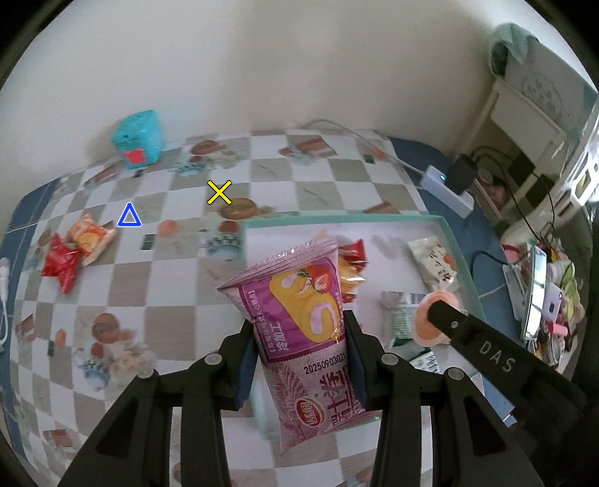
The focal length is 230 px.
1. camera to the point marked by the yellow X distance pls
12.2 inches
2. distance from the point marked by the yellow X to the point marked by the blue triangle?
5.9 inches
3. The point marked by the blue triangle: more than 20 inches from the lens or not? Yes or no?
No
